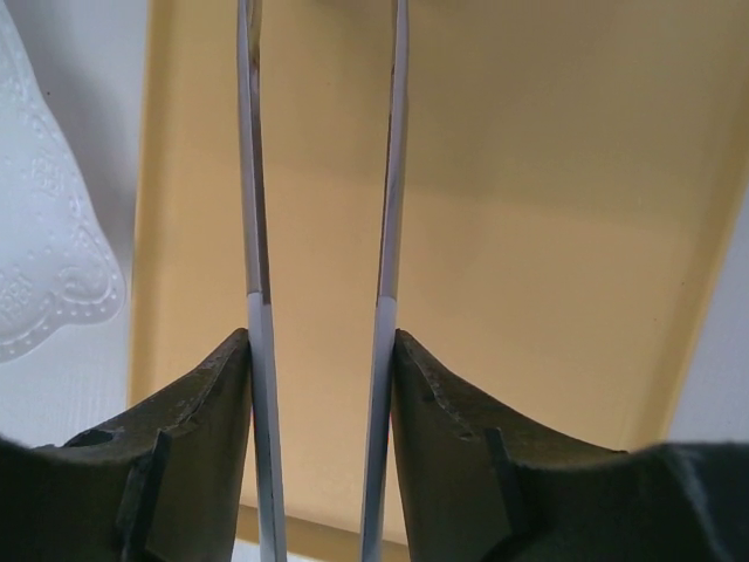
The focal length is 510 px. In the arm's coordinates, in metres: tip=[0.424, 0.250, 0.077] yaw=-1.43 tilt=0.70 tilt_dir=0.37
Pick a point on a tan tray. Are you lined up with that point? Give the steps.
Tan tray: pixel (591, 104)
Going straight down, the gripper lands at: (352, 291)
Offset right in the picture ≈ 0.084 m
Offset up in the picture ≈ 0.073 m
Picture right, in the arm's axes = (cos(yaw), sin(yaw)) = (cos(-1.43), sin(-1.43)) = (0.140, -0.990)
Picture up, in the arm's axes = (-sin(yaw), cos(yaw)) = (0.990, 0.140)
Move = offset right * picture right + offset up * picture up = 0.084 * (0.140, -0.990) + 0.073 * (0.990, 0.140) = (0.084, -0.073) m
New position = tip + move = (0.424, 0.250) + (0.084, -0.073) = (0.508, 0.177) m
Length of the move = sqrt(0.084^2 + (-0.073)^2) = 0.111 m
Lined up (within 0.02 m)? 0.111 >= 0.02, so no
